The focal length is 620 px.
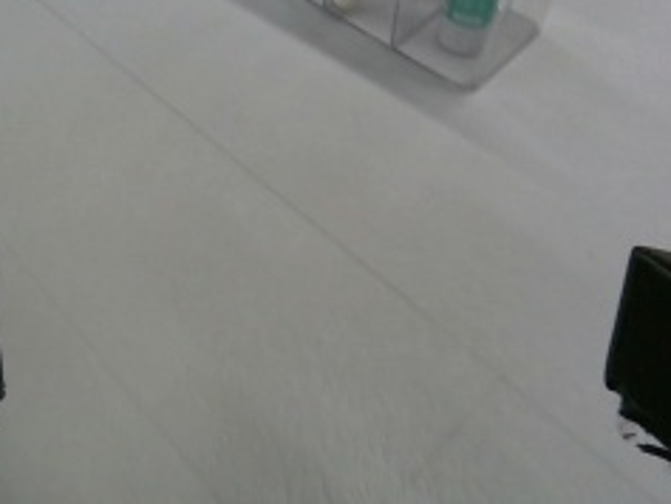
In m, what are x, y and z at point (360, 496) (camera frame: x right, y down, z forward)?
(0.007, 0.074, 0.192)

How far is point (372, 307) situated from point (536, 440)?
65 mm

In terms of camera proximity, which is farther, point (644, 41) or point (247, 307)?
point (644, 41)

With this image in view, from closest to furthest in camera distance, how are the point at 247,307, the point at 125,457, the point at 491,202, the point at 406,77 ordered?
1. the point at 125,457
2. the point at 247,307
3. the point at 491,202
4. the point at 406,77

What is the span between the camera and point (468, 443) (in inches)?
7.93

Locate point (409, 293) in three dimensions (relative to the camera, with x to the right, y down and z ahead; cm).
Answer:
(2.5, 1.4, 22.6)

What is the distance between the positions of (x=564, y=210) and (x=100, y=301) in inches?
6.99

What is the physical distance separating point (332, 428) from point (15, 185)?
6.40 inches

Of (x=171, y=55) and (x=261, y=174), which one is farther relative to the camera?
(x=171, y=55)

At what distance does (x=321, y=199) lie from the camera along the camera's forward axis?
0.245 m

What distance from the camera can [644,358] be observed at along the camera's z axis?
0.091 meters

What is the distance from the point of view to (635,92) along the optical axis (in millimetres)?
279

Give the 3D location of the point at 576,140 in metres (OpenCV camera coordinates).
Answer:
(0.096, -0.046, 0.264)

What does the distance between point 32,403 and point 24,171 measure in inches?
4.04

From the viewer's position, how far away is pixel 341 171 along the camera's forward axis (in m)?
0.252

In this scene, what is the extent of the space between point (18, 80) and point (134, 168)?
0.084 m

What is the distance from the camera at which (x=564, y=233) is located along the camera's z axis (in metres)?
0.241

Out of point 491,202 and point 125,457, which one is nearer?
point 125,457

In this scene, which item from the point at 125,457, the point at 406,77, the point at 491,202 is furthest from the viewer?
the point at 406,77

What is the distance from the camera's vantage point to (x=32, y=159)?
0.249 m

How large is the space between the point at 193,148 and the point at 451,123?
109 mm

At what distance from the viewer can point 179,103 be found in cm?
26.8

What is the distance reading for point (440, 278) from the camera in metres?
0.229
